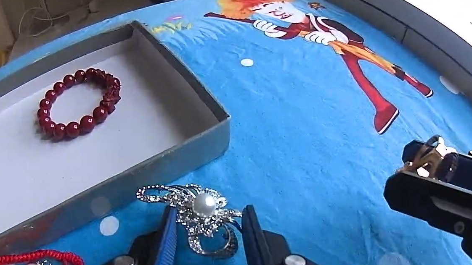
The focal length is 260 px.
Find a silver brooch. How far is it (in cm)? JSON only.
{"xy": [202, 212], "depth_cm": 11.6}
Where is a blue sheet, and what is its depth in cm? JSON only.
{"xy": [308, 155], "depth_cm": 16.8}
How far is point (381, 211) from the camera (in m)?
0.139
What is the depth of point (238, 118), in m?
0.189
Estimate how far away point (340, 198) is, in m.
0.147
